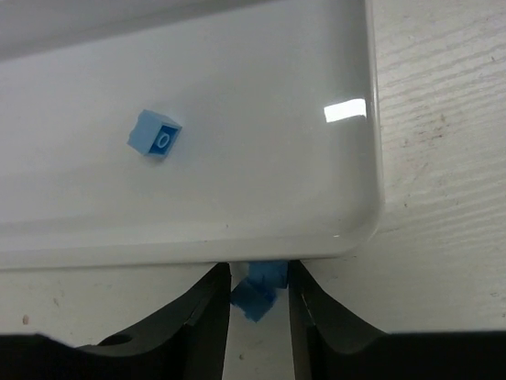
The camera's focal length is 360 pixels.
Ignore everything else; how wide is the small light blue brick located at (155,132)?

0.017 m

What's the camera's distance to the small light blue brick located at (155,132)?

0.142 m

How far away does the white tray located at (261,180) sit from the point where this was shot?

0.151 m

